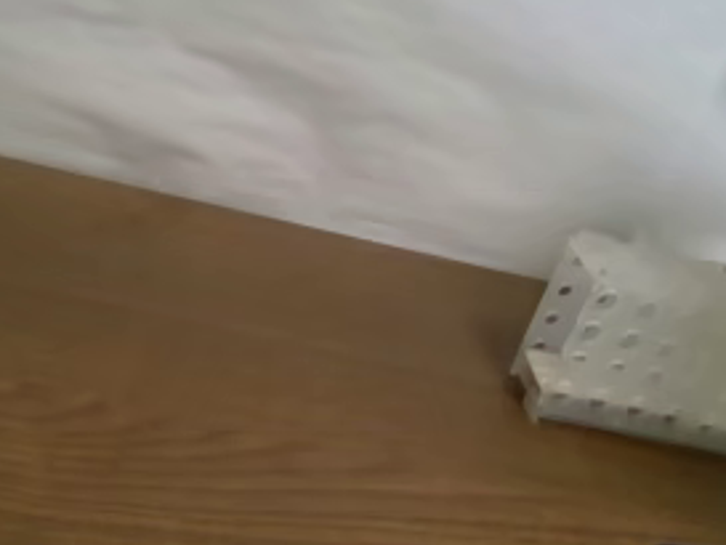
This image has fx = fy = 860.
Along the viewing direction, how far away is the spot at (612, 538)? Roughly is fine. 43 cm.
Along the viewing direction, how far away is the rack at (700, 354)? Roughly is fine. 50 cm.
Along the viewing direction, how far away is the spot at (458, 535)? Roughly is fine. 39 cm.
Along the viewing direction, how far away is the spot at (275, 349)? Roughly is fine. 49 cm.
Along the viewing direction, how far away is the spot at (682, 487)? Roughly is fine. 48 cm.
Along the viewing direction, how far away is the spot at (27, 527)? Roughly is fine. 32 cm.
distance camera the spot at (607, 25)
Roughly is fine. 60 cm.
